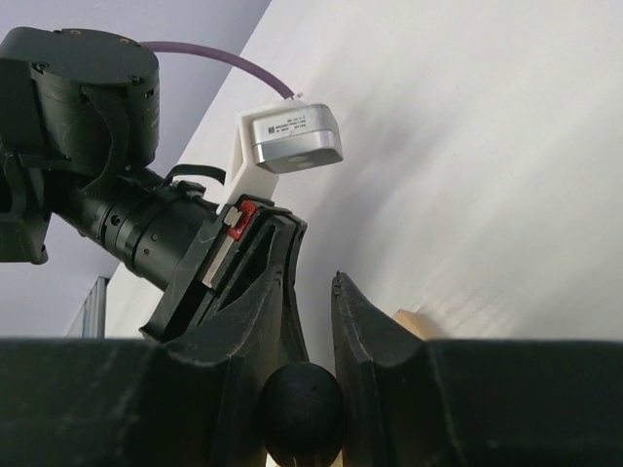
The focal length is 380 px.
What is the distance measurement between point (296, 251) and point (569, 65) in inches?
6.48

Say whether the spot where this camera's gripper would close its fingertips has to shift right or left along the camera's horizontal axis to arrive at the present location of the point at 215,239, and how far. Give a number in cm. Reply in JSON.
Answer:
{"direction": "left", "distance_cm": 4.4}

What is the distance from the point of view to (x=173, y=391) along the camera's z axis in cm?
4.3

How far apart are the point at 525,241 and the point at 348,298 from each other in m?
0.104

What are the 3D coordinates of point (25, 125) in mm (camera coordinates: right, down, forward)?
(-133, -50, 174)

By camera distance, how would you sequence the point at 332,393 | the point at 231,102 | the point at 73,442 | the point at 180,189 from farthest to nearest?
1. the point at 231,102
2. the point at 180,189
3. the point at 332,393
4. the point at 73,442

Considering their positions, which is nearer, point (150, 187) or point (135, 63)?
point (135, 63)

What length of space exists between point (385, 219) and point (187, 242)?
118mm

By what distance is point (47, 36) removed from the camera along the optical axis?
0.555 feet

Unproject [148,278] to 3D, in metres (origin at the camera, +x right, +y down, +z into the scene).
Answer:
(-0.090, 0.025, 0.209)

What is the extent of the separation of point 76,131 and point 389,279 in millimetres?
176

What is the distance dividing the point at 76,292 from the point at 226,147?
0.529m

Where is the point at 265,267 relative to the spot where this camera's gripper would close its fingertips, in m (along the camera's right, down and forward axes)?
(-0.022, -0.001, 0.045)

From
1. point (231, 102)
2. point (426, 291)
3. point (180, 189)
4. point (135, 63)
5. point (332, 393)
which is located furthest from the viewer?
point (231, 102)

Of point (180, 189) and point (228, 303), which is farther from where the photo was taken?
point (180, 189)

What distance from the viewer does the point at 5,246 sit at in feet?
0.645

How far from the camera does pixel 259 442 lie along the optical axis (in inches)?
3.72

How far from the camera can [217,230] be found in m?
0.184

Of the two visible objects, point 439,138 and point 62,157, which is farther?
point 439,138

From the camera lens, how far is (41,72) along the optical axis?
0.157m

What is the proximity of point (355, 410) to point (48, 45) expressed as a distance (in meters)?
0.194

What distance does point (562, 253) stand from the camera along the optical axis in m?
0.157

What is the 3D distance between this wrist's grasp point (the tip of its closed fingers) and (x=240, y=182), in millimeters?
67

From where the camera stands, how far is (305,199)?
12.08 inches

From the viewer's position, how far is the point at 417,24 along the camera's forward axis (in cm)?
26.8

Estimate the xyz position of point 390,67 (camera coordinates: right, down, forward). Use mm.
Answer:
(57, -120, 276)

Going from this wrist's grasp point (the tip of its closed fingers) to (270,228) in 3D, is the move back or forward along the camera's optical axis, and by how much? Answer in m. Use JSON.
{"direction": "forward", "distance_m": 0.039}
